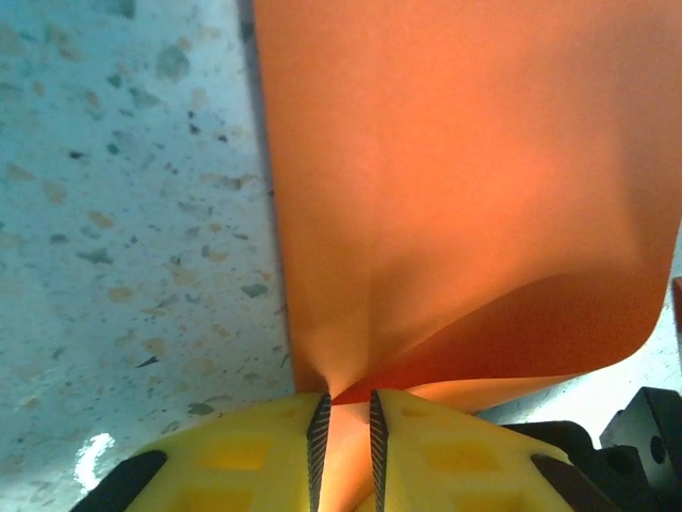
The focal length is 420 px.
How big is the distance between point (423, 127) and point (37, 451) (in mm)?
79

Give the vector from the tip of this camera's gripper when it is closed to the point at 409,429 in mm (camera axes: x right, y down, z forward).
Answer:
(10, -5, -24)

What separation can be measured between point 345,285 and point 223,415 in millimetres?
35

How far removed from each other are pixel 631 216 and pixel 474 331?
51 millimetres

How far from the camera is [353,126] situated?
5.9 cm

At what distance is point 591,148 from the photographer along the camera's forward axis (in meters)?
0.088

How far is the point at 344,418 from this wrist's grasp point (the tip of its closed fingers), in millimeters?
5

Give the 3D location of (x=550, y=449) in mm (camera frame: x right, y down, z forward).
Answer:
(32, 30, 63)

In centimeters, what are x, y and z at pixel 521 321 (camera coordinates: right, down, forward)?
(4.7, 1.7, 10.7)

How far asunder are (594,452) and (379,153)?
0.330ft

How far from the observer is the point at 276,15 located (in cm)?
4.9

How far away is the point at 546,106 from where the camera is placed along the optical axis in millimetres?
75

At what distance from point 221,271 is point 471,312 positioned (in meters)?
0.061

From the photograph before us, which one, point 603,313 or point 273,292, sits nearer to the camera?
point 273,292

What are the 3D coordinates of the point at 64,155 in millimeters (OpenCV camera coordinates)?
(-31, -11, 46)

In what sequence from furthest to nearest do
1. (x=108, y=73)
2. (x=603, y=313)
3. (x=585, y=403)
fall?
(x=585, y=403)
(x=603, y=313)
(x=108, y=73)

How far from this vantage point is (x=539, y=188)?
0.284 ft

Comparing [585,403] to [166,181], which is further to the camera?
[585,403]

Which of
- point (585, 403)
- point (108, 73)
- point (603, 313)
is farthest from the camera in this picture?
point (585, 403)

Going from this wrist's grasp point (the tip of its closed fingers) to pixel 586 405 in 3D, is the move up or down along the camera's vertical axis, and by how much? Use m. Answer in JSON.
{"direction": "down", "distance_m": 0.035}

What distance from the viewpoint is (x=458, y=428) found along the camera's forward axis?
0.069 metres

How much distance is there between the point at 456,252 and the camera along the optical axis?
84 mm

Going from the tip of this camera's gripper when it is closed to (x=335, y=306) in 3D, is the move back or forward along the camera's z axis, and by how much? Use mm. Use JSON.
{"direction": "back", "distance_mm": 17}

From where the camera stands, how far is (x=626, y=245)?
4.33 inches

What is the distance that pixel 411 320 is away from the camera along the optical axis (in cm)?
8.9

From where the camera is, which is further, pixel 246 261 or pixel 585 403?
pixel 585 403

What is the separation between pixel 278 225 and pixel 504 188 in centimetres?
4.6
